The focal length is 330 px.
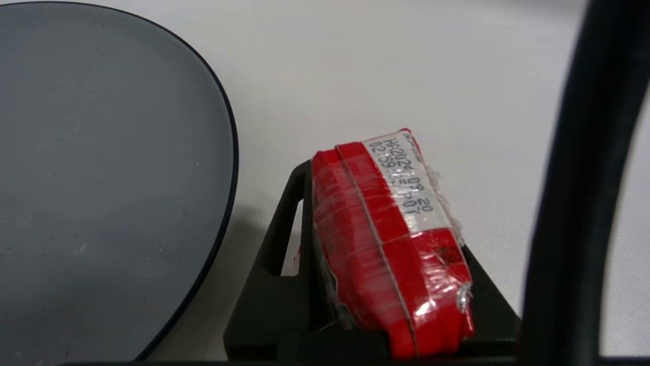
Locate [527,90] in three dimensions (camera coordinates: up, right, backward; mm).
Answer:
(62, 125, -206)

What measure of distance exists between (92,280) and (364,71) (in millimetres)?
184

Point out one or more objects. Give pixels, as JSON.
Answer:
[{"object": "black cable", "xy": [584, 178]}, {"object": "milk", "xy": [391, 243]}]

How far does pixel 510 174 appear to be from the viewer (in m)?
0.18

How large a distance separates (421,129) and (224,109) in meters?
0.11

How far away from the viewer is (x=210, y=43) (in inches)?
8.45

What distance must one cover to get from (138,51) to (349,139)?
0.450 feet

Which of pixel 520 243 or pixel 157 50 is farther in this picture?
pixel 157 50

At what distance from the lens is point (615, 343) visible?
0.480ft

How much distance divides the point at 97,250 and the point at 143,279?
0.03 meters

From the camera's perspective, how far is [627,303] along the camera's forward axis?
15.4cm

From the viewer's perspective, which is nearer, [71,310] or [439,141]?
[71,310]

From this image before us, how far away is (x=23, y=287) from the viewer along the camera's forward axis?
14.5 cm

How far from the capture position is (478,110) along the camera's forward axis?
0.20 metres

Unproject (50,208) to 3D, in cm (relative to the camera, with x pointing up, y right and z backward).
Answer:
(-1.0, -13.8, -16.0)

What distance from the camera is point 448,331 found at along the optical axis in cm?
8.5

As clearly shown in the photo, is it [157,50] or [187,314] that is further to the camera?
[157,50]

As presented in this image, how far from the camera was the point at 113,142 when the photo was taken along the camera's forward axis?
0.18 metres
